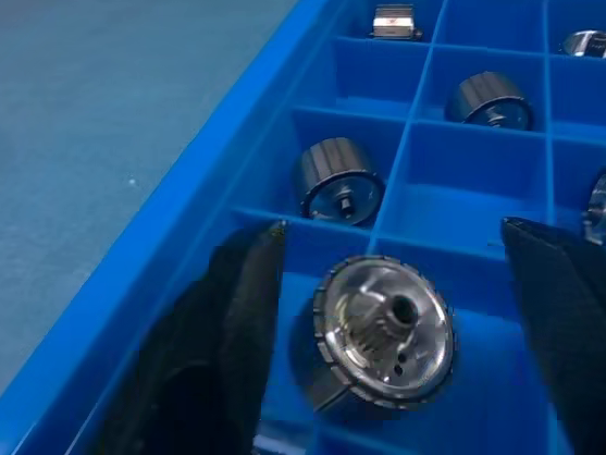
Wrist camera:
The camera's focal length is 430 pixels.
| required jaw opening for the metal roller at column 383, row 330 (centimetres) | 4.4 |
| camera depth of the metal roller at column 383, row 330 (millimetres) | 112 |
